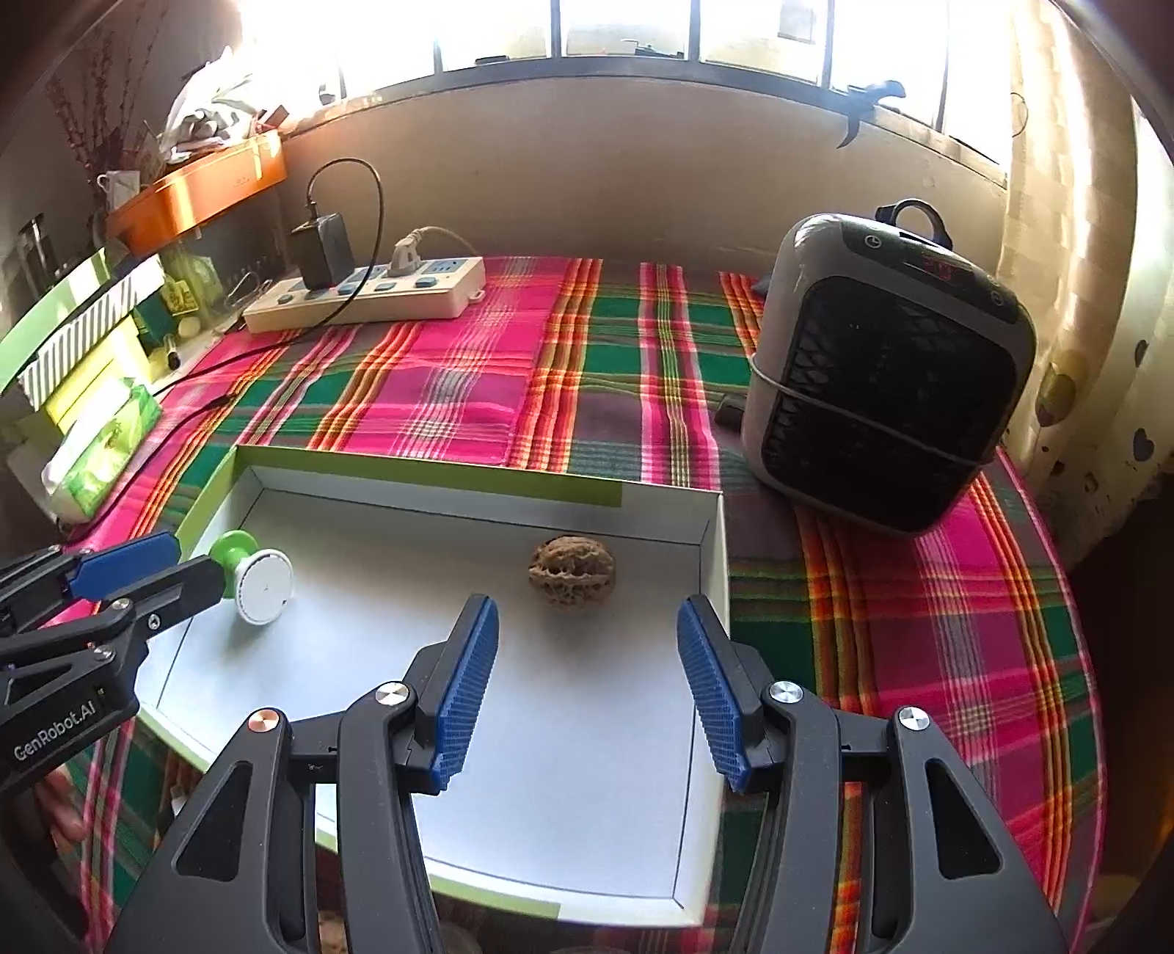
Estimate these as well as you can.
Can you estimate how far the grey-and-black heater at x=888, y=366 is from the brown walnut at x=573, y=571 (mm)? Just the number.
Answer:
138
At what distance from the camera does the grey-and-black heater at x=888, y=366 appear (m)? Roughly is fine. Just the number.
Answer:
0.13
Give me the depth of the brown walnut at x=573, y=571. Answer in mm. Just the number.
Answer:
154
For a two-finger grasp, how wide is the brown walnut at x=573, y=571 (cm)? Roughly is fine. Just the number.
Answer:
3
